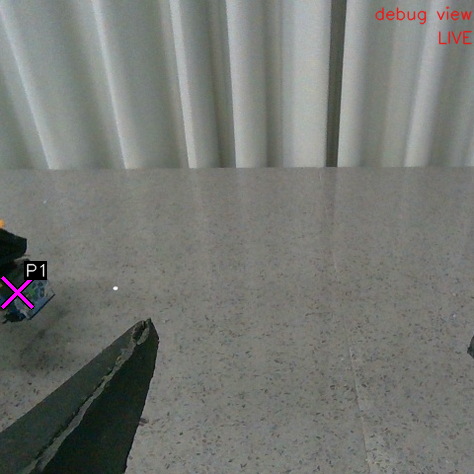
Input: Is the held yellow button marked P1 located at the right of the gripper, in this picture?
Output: No.
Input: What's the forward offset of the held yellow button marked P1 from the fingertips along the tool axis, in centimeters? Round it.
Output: Approximately 17 cm.
